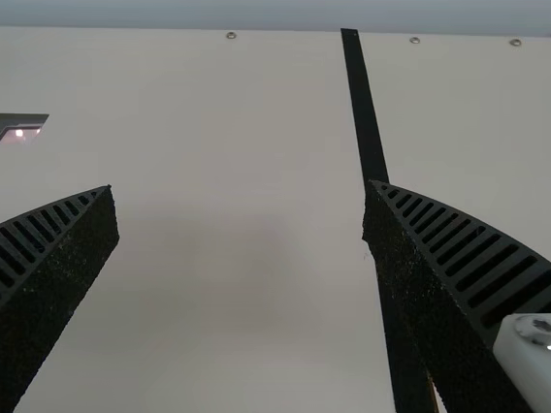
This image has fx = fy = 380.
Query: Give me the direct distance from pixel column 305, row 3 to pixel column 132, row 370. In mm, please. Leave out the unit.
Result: 537
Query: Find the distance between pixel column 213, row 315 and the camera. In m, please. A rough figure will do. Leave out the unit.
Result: 0.29
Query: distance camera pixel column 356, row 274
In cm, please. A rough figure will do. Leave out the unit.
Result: 31
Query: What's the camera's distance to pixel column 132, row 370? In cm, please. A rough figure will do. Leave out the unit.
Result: 26
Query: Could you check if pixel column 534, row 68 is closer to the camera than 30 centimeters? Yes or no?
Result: No
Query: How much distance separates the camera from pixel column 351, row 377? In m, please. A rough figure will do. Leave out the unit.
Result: 0.26
